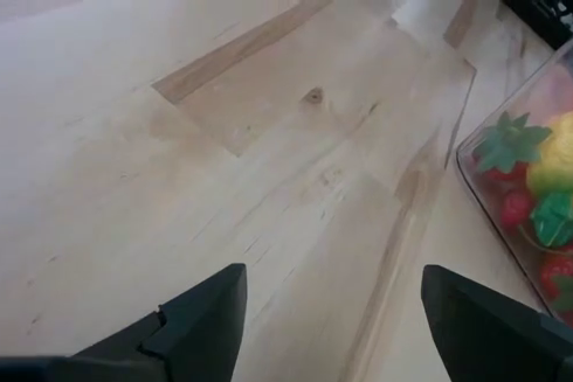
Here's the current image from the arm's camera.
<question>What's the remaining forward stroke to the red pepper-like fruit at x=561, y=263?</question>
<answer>Close to 0.08m.</answer>
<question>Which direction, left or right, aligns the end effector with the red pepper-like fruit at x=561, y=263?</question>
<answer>Should be right.</answer>
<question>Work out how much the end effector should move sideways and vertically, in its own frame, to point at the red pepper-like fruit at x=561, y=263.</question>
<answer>Move the gripper 0.13m right and 0.04m down.</answer>
